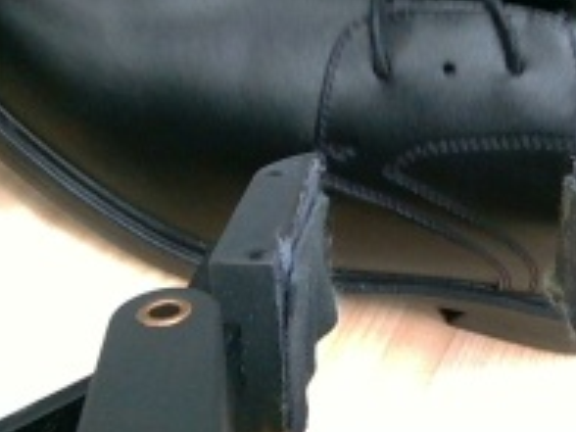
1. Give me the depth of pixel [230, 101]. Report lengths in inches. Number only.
6.7
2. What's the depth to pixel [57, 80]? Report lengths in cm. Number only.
18.0
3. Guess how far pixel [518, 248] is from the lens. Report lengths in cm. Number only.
17.5
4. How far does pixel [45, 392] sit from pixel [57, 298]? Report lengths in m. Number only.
0.027
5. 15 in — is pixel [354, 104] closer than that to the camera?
yes
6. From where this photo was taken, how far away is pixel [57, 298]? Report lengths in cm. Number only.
19.7
